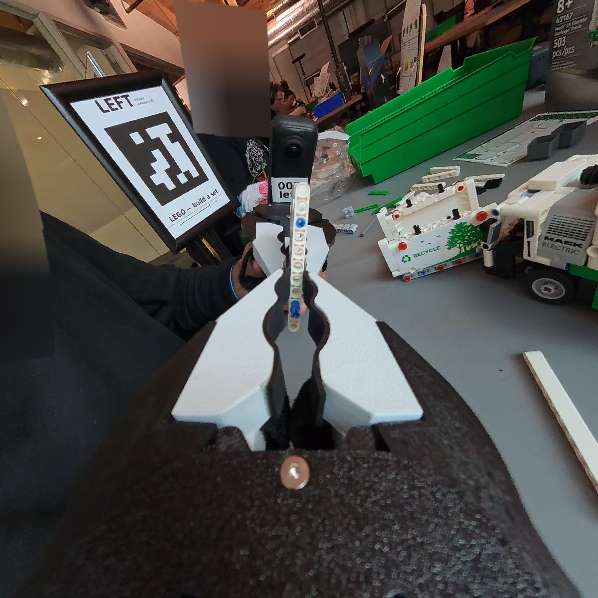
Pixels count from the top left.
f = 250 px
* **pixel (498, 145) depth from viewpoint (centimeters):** 40
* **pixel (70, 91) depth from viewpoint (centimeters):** 42
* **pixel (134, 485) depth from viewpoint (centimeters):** 5
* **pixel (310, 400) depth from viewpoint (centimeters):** 21
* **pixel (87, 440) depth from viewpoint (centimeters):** 23
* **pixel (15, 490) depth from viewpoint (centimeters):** 18
